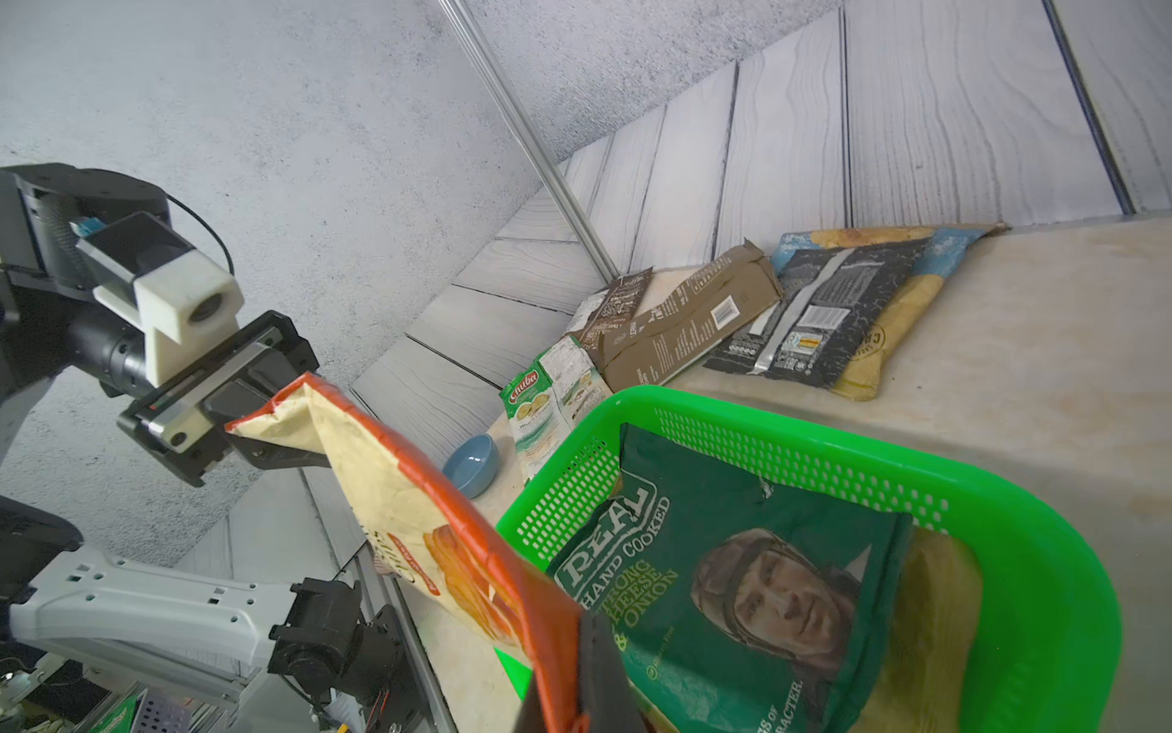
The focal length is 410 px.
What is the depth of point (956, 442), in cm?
31.3
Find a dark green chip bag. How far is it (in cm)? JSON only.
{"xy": [738, 573], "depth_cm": 29.4}
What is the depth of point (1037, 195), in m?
0.388
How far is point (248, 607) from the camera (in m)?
0.403
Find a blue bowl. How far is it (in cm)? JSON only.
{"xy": [470, 469], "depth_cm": 67.2}
